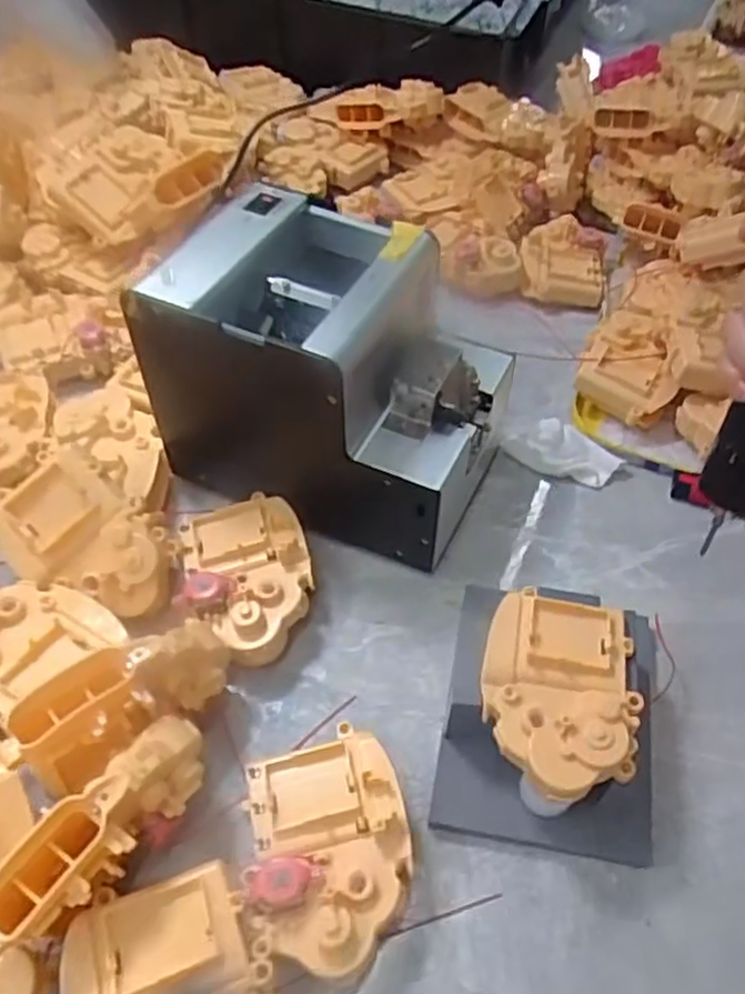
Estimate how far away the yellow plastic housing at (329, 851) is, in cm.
34.1
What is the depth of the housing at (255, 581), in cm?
42.7
